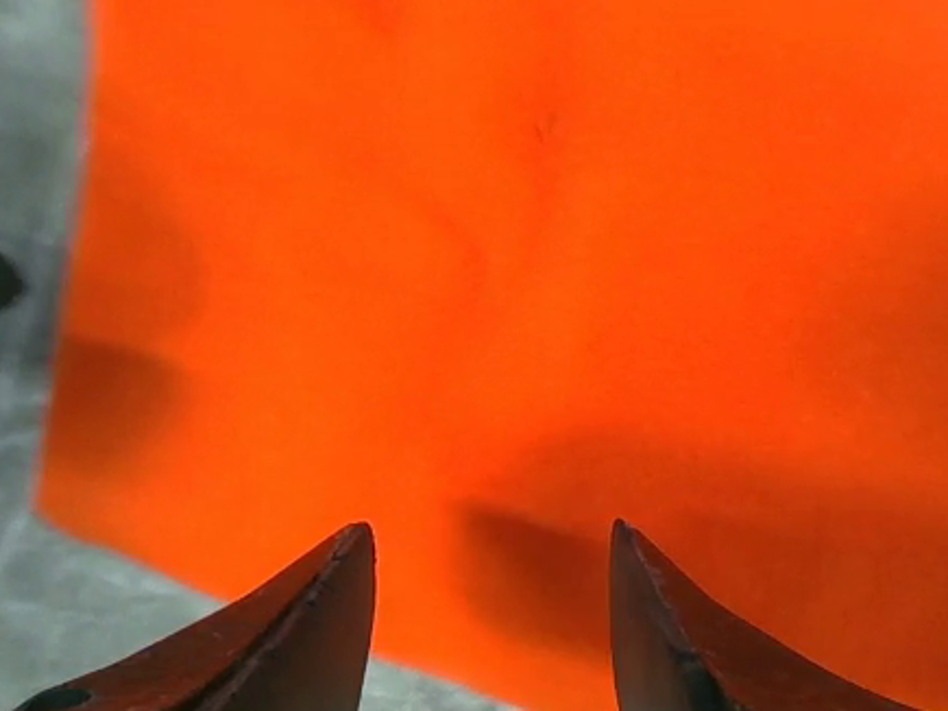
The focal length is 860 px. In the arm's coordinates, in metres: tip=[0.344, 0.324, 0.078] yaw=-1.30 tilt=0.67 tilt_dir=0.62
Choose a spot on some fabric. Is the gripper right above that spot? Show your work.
Fabric: pixel (770, 247)
Spot straight below the gripper: (548, 478)
Offset right in the picture ≈ 0.044 m
Offset up in the picture ≈ 0.050 m
Picture right, in the arm's axes = (cos(yaw), sin(yaw)) = (cos(-1.30), sin(-1.30)) = (0.267, -0.964)
Picture up, in the arm's axes = (-sin(yaw), cos(yaw)) = (0.964, 0.267)
Move = offset right · picture right + offset up · picture up = 0.044 · (0.267, -0.964) + 0.050 · (0.964, 0.267) = (0.060, -0.029) m
New position = tip + move = (0.344, 0.324) + (0.060, -0.029) = (0.404, 0.295) m
Distance to move = √(0.060² + (-0.029)²) = 0.067 m
Lined up (within 0.02 m)? 0.067 ≥ 0.02, so no
